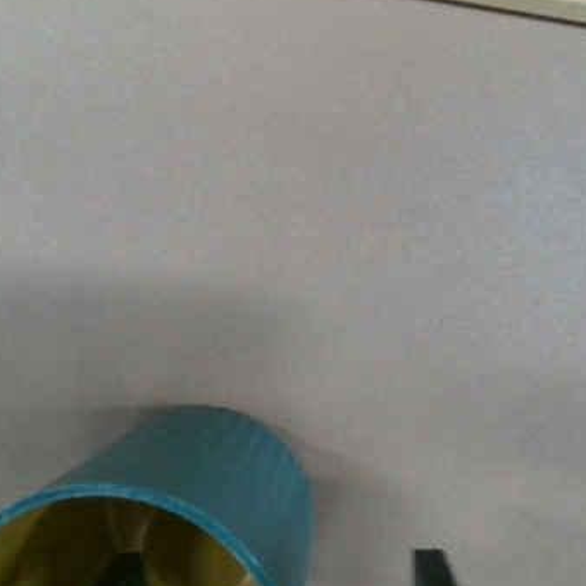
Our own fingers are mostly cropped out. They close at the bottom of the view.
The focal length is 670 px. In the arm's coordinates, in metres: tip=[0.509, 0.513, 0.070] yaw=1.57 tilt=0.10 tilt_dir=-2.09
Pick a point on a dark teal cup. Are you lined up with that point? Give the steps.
Dark teal cup: pixel (199, 523)
Going straight down, the gripper lands at: (281, 571)
Offset right in the picture ≈ -0.012 m
Offset up in the picture ≈ 0.023 m
Picture right, in the arm's axes = (cos(yaw), sin(yaw)) = (cos(1.57), sin(1.57)) = (0.001, 1.000)
Picture up, in the arm's axes = (-sin(yaw), cos(yaw)) = (-1.000, 0.001)
Move = offset right × picture right + offset up × picture up = -0.012 × (0.001, 1.000) + 0.023 × (-1.000, 0.001) = (-0.023, -0.012) m
Goal = tip + move = (0.509, 0.513) + (-0.023, -0.012) = (0.486, 0.501) m
Length of the move = √((-0.023)² + (-0.012)²) = 0.026 m
Lined up (within 0.02 m)? 0.026 ≥ 0.02, so no
